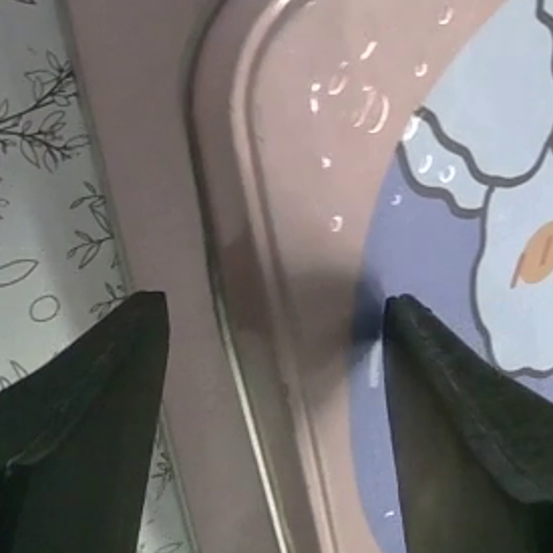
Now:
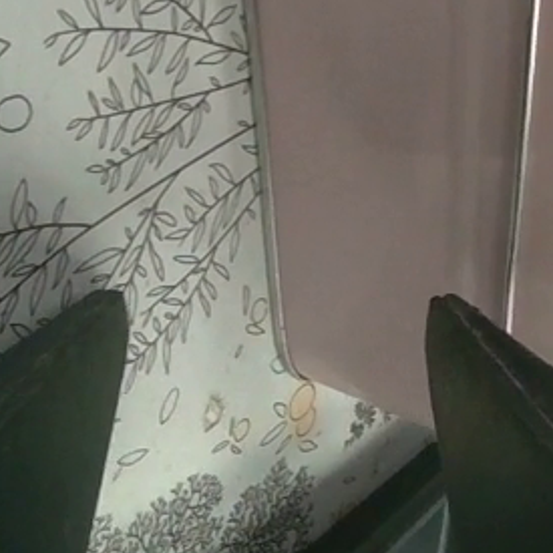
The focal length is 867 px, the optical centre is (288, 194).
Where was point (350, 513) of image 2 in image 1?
out of view
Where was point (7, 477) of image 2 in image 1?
on the gripper
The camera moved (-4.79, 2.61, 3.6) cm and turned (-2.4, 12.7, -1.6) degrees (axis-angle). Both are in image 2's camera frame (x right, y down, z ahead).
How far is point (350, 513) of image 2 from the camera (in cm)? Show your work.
Match in image 1: out of view, so can't triangulate
Depth ≈ 25.4 cm
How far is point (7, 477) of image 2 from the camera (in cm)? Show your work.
Match in image 1: it moves with the camera, so can't triangulate
Depth ≈ 8.5 cm
